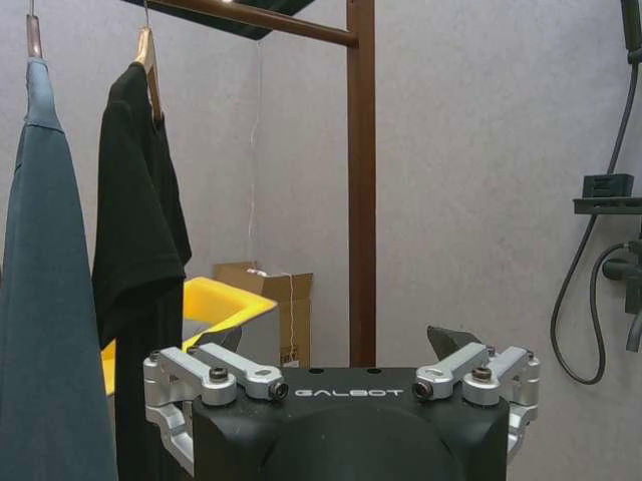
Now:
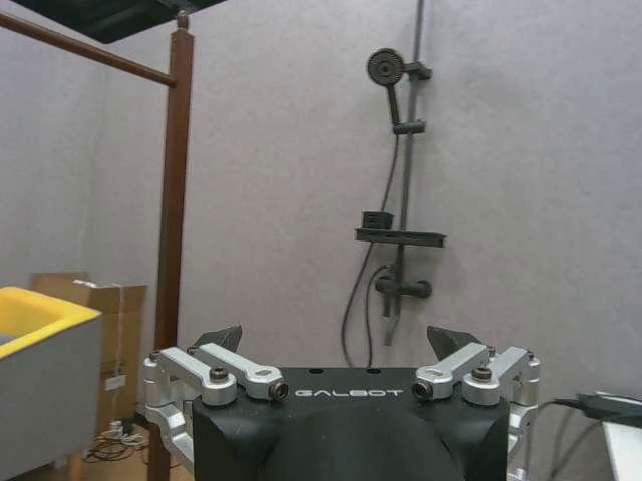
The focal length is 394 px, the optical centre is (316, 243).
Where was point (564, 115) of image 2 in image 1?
out of view
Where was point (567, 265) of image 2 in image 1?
out of view
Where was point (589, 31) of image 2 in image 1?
out of view
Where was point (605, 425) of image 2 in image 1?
out of view
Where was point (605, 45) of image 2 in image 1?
out of view
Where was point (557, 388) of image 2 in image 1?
out of view
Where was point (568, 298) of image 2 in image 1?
out of view
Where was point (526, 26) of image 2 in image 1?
out of view
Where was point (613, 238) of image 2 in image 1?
out of view
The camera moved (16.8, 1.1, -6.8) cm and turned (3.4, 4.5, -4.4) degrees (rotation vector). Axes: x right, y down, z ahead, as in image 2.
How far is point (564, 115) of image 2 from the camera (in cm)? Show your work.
Match in image 1: out of view, so can't triangulate
Depth ≈ 111.0 cm
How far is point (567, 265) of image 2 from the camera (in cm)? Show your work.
Match in image 1: out of view, so can't triangulate
Depth ≈ 110.0 cm
